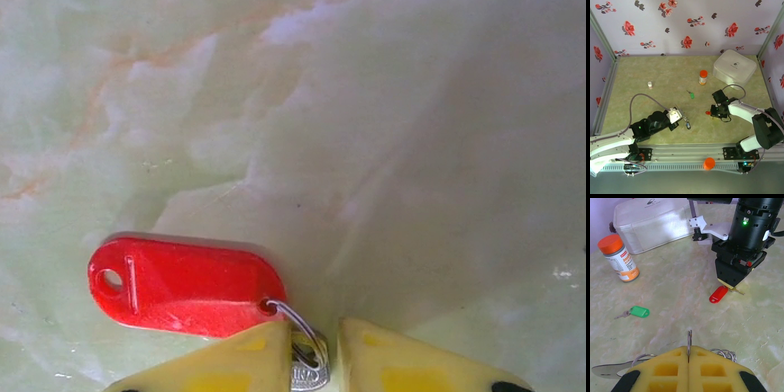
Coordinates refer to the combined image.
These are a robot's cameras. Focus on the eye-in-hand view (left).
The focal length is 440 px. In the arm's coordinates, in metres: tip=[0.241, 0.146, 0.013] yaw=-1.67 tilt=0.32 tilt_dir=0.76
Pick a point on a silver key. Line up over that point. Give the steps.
Silver key: at (304, 380)
Spot straight below the gripper: (316, 334)
Offset right in the picture ~ -0.003 m
Offset up in the picture ~ -0.012 m
Picture right, in the arm's axes = (cos(yaw), sin(yaw)) = (cos(-1.67), sin(-1.67)) = (-0.099, -0.995)
Picture up, in the arm's axes = (-sin(yaw), cos(yaw)) = (0.995, -0.099)
Move = offset right * picture right + offset up * picture up = -0.003 * (-0.099, -0.995) + (-0.012) * (0.995, -0.099) = (-0.012, 0.004) m
New position = tip + move = (0.241, 0.146) + (-0.012, 0.004) = (0.229, 0.150) m
Distance to move = sqrt((-0.012)**2 + 0.004**2) = 0.013 m
Already lined up (within 0.02 m)? 0.013 < 0.02, so yes
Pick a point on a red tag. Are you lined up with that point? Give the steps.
Red tag: at (185, 285)
Spot straight below the gripper: (316, 334)
Offset right in the picture ~ -0.030 m
Offset up in the picture ~ 0.009 m
Picture right, in the arm's axes = (cos(yaw), sin(yaw)) = (cos(-1.67), sin(-1.67)) = (-0.099, -0.995)
Picture up, in the arm's axes = (-sin(yaw), cos(yaw)) = (0.995, -0.099)
Move = offset right * picture right + offset up * picture up = -0.030 * (-0.099, -0.995) + 0.009 * (0.995, -0.099) = (0.012, 0.029) m
New position = tip + move = (0.241, 0.146) + (0.012, 0.029) = (0.253, 0.175) m
Distance to move = sqrt(0.012**2 + 0.029**2) = 0.031 m
Lined up (within 0.02 m)? 0.031 >= 0.02, so no
